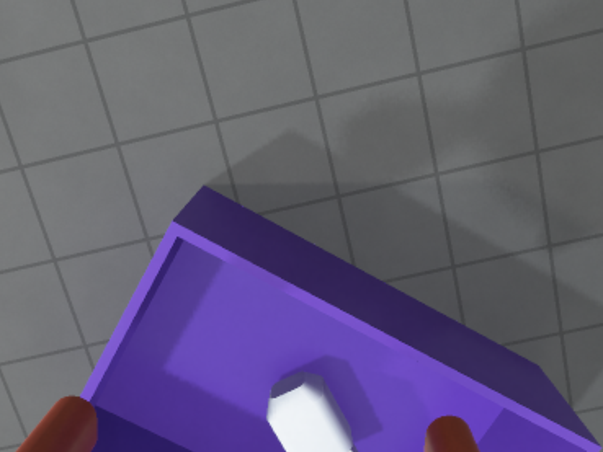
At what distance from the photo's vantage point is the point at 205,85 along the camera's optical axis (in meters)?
0.202

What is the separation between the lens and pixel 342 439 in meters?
0.216

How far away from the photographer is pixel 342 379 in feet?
0.751

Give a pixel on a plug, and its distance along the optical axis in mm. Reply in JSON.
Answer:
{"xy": [312, 428], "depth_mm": 214}

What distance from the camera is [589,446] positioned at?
18.1cm

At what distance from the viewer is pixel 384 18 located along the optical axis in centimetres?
19.5

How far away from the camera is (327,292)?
0.176 metres

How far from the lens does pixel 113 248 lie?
218 millimetres

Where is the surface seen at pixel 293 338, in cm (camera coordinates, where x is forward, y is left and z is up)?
(22.4, 0.3, -4.4)

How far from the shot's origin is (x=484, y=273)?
220 mm
